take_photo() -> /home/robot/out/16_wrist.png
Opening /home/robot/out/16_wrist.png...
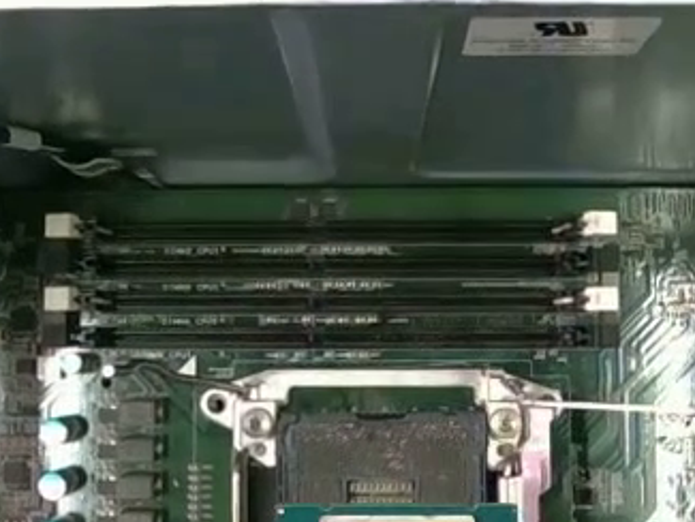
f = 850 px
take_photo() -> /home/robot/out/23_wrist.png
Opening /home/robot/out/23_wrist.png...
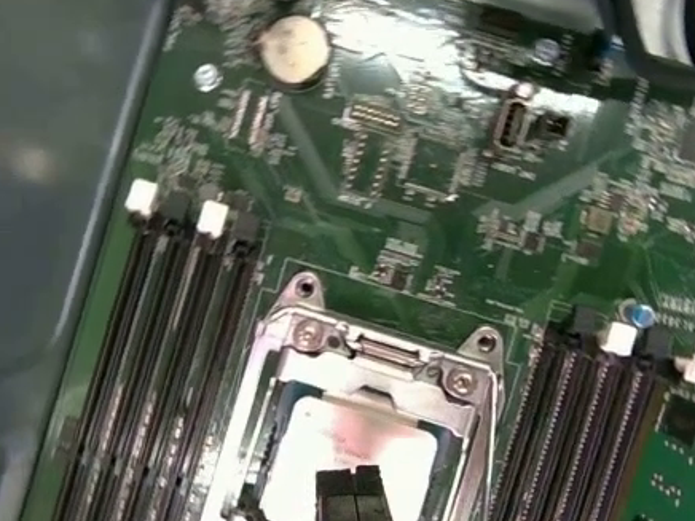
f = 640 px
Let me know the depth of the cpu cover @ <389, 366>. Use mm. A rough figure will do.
185 millimetres
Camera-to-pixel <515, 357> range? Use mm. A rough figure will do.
191 millimetres
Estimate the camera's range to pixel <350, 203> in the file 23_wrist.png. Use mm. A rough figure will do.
189 millimetres
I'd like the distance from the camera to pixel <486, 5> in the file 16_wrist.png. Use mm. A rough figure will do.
102 millimetres
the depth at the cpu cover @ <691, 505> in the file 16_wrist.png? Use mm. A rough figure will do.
235 millimetres
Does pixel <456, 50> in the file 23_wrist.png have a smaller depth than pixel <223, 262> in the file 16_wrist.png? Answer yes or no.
Yes
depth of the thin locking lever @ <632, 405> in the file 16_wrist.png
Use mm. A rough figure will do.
240 millimetres
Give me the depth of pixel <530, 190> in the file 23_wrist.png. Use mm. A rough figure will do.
190 millimetres
